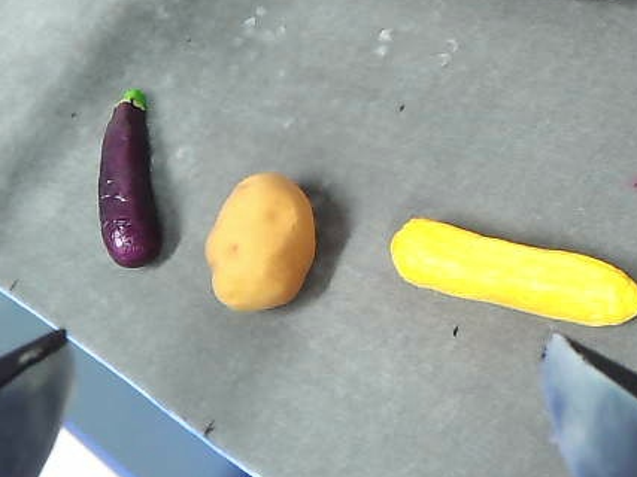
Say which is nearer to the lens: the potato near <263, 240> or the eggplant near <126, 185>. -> potato
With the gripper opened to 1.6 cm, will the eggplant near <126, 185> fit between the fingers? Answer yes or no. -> No
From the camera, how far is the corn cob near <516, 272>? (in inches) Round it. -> 14
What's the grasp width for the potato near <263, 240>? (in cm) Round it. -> 7
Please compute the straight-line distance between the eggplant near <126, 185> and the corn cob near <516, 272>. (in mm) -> 279
